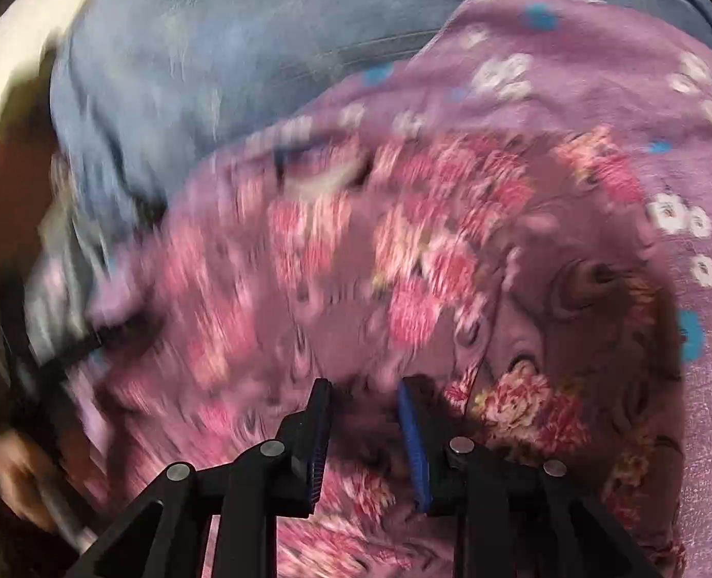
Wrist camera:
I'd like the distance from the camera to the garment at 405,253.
It's 13.3 centimetres away.
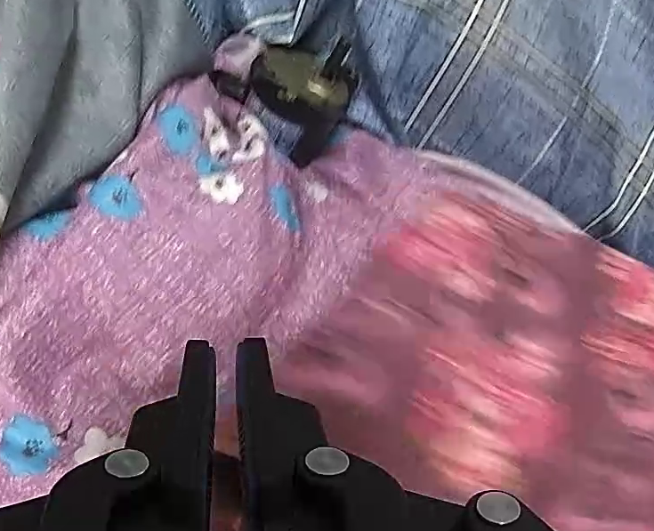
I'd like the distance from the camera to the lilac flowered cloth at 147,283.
It's 19.8 centimetres away.
